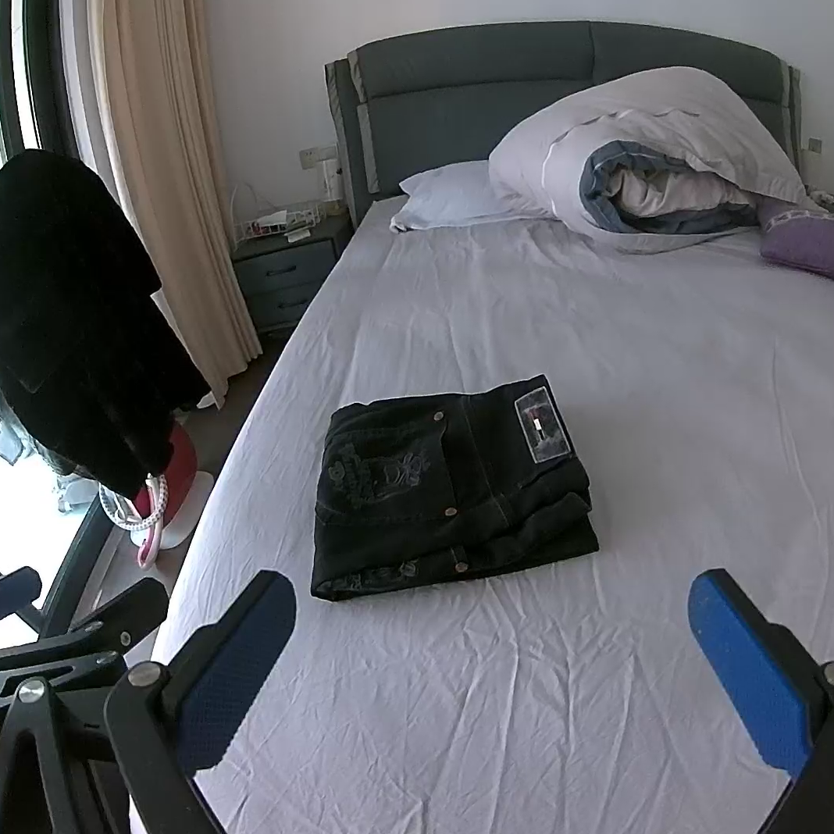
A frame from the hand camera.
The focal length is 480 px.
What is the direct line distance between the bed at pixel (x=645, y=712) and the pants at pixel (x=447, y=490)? roughly 245 mm
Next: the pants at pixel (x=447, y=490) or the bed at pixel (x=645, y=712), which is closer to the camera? the bed
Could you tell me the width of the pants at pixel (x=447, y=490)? roughly 237 mm
